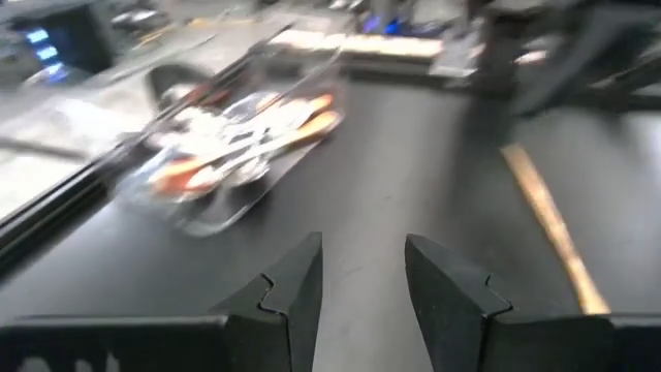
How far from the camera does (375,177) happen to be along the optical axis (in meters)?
0.313

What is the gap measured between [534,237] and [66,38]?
3366 mm

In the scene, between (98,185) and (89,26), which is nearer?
(98,185)

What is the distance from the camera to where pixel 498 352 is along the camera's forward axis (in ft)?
0.186

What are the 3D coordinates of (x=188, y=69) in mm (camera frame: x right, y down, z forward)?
(-191, -157, 437)

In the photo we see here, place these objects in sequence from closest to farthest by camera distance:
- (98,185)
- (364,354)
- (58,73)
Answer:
1. (364,354)
2. (98,185)
3. (58,73)

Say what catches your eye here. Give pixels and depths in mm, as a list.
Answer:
- gold knife [546, 211]: 270 mm
- spoon tray [232, 140]: 349 mm

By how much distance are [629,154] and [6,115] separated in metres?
3.273

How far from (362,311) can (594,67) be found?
227mm

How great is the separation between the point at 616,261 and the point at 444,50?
37.3cm

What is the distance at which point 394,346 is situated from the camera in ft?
0.637

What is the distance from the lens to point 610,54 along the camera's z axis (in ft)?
0.737

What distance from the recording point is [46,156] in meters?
1.890

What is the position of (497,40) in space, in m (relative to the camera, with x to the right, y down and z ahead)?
(0.204, -0.185, 0.414)

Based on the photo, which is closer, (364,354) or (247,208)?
(364,354)

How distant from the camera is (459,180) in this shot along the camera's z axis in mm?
305

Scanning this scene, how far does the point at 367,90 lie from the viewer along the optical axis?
0.453 meters

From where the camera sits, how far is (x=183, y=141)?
34.0 cm
